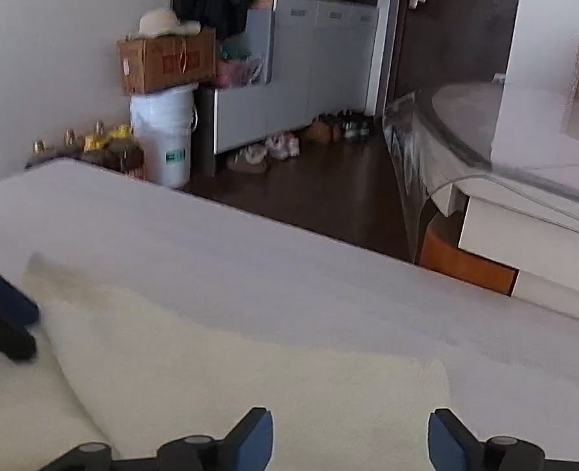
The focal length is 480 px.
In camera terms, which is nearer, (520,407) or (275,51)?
(520,407)

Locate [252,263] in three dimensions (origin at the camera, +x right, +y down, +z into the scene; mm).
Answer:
(-27, 20, 350)

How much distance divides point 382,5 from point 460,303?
3.336m

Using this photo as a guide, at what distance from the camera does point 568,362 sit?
0.257m

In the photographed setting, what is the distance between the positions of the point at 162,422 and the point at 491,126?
1.214ft

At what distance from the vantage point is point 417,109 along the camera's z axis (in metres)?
0.450

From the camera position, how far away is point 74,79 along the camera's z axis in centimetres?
184.1

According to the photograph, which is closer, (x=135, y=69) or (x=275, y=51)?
(x=135, y=69)

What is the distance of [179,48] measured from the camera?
77.01 inches

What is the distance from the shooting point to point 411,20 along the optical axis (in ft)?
10.488

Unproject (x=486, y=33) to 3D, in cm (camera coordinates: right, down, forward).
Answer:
(129.1, -143.8, 290.1)

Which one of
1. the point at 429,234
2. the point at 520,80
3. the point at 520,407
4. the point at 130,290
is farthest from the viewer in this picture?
the point at 520,80

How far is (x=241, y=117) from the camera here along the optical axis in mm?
2387

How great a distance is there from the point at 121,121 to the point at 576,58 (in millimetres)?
1857

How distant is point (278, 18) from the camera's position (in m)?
2.343

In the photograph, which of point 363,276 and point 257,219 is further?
point 257,219

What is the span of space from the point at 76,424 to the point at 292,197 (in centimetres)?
200.1

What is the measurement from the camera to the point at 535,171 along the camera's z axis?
298 mm

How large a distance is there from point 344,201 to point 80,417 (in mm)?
2002

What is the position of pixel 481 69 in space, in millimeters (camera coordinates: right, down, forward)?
(1279, -1194, 2999)

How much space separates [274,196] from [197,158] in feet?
1.581

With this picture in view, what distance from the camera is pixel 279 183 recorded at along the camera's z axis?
7.569ft

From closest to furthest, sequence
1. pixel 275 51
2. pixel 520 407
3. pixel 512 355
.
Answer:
1. pixel 520 407
2. pixel 512 355
3. pixel 275 51
